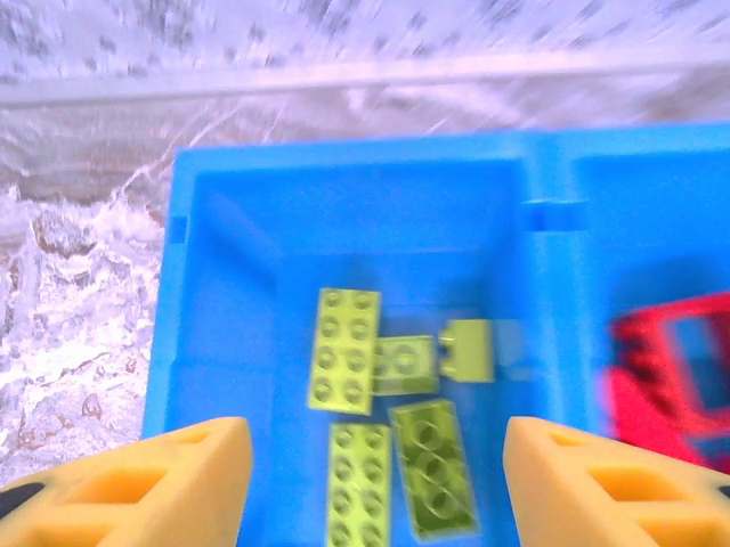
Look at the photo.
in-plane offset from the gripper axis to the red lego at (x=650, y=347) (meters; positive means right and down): (0.139, 0.058)
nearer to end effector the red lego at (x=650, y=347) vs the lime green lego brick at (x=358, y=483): lime green lego brick
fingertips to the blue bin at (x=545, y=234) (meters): 0.107
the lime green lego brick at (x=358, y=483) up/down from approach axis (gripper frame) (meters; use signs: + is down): 0.126
